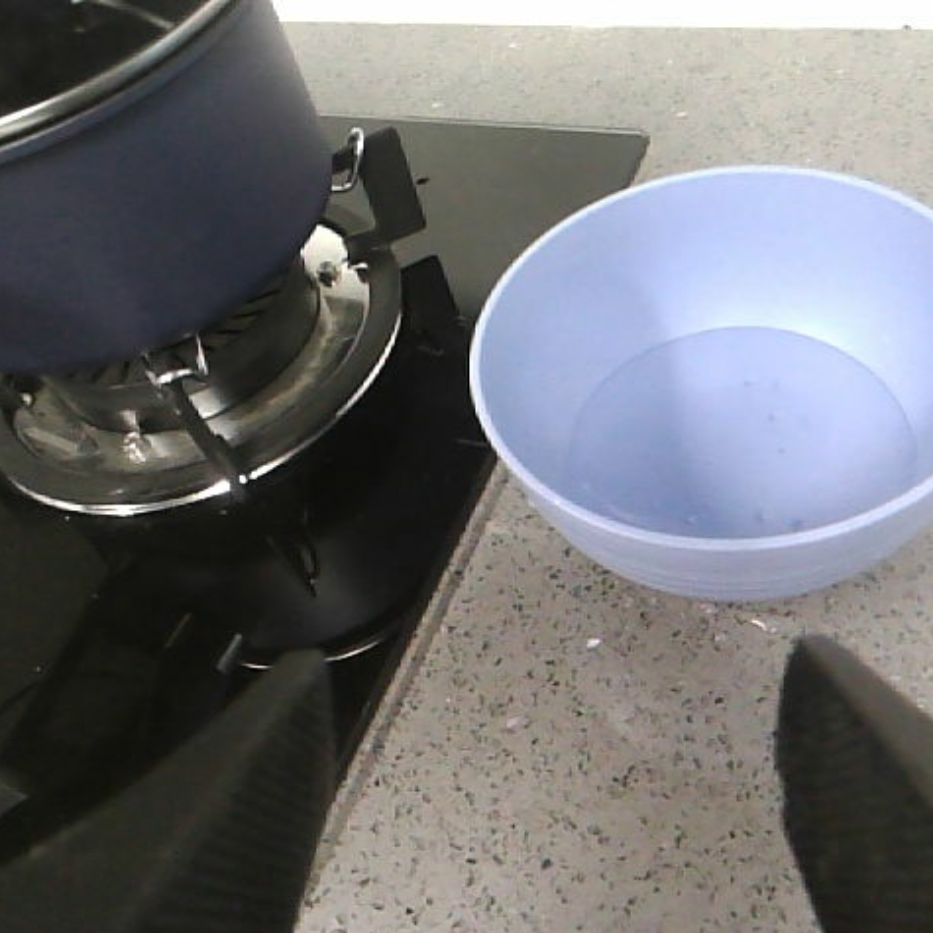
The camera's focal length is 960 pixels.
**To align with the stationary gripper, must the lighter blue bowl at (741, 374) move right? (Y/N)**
N

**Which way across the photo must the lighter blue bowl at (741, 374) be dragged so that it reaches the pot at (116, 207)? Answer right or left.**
Left

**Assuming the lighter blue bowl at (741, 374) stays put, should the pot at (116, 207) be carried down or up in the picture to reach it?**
Down

